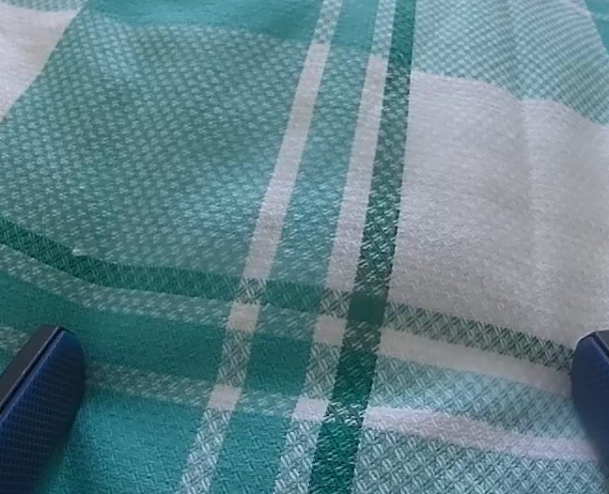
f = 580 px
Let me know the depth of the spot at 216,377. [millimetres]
Maybe 97 mm.
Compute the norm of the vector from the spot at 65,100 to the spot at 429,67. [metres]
It's about 0.097 m.
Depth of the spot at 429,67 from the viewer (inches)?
Depth: 6.0 in.
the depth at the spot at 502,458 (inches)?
Maybe 3.6 in.
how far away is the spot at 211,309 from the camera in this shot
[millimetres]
The camera is 102 mm from the spot at 211,309.
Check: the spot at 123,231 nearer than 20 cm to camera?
Yes
